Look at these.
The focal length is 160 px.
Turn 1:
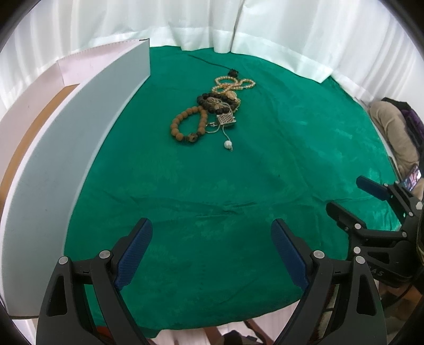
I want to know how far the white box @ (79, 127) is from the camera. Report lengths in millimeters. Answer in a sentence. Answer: The z-distance from the camera to the white box @ (79, 127) is 143 millimetres.
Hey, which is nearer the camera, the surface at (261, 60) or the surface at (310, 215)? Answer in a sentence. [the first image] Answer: Of the surface at (261, 60) and the surface at (310, 215), the shallower in depth is the surface at (310, 215).
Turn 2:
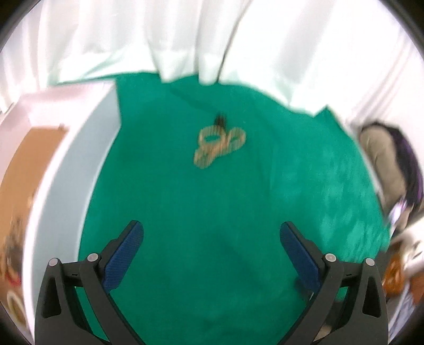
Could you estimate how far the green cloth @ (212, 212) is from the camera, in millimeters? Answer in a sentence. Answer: From where the picture was taken, the green cloth @ (212, 212) is about 234 millimetres away.
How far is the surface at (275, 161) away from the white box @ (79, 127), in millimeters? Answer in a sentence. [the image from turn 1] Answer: Between the surface at (275, 161) and the white box @ (79, 127), the distance is 269 millimetres.
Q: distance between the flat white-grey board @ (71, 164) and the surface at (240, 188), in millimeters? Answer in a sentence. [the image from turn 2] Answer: In the real scene, the flat white-grey board @ (71, 164) and the surface at (240, 188) are separated by 248 millimetres, point to point.
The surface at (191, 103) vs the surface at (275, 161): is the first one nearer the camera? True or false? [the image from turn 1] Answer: false
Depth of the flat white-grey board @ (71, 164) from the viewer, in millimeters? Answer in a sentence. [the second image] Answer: From where the picture was taken, the flat white-grey board @ (71, 164) is about 138 millimetres away.
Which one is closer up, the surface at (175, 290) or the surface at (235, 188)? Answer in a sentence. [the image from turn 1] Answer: Between the surface at (175, 290) and the surface at (235, 188), the one closer to the camera is the surface at (175, 290).
